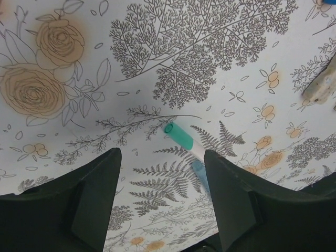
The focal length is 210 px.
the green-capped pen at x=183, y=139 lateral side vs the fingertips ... right
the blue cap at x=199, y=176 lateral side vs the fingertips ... right
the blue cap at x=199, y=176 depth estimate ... 0.24 meters
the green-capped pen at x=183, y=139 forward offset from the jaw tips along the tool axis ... 0.03 meters
